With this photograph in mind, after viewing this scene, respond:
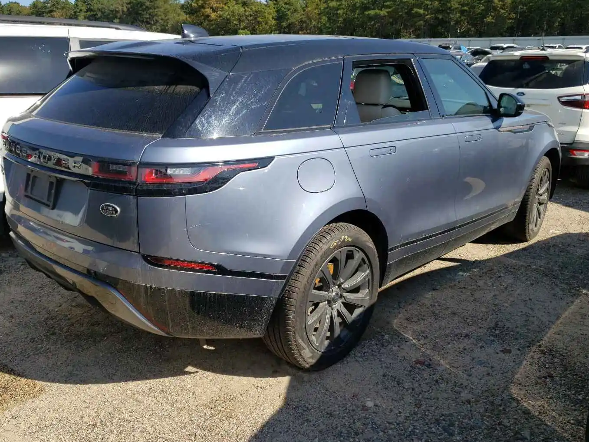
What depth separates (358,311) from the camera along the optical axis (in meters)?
3.29

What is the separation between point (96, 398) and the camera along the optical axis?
113 inches

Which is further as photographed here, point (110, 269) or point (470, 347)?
point (470, 347)

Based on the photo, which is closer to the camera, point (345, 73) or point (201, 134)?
point (201, 134)

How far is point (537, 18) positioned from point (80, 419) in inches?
3338

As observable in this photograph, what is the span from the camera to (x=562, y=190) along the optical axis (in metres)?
7.49

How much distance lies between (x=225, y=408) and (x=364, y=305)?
1037 millimetres

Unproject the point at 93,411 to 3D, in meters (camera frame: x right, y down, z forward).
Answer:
(-1.05, 0.99, 2.76)

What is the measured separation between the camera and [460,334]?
3.57 meters

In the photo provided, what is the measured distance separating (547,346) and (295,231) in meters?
1.91

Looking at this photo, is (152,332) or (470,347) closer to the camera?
(152,332)

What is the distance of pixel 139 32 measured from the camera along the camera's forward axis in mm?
6179

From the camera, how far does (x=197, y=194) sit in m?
2.36

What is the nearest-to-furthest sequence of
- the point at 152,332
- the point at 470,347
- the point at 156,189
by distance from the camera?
the point at 156,189 → the point at 152,332 → the point at 470,347

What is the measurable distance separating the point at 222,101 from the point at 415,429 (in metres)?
1.85

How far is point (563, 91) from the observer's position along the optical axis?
23.1ft

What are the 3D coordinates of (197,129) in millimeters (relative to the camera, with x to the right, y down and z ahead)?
(-440, -413, 2430)

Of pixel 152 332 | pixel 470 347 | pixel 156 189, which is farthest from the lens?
pixel 470 347

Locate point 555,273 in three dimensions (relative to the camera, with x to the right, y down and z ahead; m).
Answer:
(2.17, 0.44, 4.56)

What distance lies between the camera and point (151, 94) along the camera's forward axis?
8.69 feet

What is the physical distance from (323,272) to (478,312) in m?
1.54

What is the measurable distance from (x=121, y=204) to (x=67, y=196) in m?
0.42

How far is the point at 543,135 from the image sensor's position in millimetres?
4933
